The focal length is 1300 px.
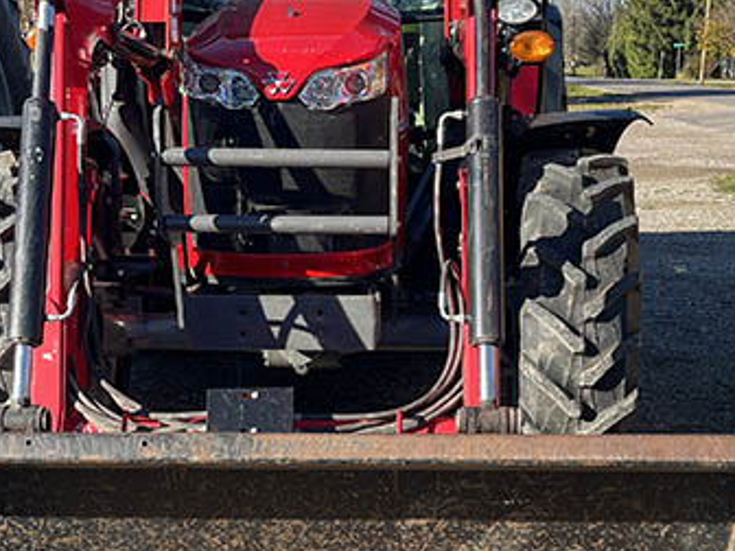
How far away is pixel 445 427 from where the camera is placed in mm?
3496

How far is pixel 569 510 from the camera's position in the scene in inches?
116

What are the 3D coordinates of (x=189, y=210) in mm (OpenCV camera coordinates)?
(-543, -194, 3986)

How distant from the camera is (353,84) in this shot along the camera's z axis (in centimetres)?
391

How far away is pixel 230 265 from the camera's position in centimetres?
399

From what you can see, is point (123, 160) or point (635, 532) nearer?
point (635, 532)

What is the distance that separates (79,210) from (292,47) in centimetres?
84

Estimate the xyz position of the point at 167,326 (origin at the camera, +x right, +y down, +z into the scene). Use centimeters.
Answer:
(-61, 16, 395)

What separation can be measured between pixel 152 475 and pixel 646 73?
2352 inches

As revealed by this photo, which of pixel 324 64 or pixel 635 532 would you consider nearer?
pixel 635 532

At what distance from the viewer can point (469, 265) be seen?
3.56 metres

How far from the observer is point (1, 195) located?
393cm

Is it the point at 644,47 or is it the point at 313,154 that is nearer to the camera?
the point at 313,154

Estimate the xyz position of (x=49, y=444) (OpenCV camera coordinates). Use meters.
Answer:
(-0.67, 0.36, 2.72)

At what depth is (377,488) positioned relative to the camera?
2915mm

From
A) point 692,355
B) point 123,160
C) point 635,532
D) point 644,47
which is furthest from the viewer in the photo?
point 644,47

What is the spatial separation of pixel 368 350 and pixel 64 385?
3.15 ft

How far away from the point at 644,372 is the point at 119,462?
13.6 ft

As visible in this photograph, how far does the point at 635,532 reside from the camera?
2.96m

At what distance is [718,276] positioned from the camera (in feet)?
30.1

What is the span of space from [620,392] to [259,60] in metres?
1.44

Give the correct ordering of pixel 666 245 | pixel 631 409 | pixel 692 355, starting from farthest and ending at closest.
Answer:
pixel 666 245 > pixel 692 355 > pixel 631 409

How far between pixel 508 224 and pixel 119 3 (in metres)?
1.45
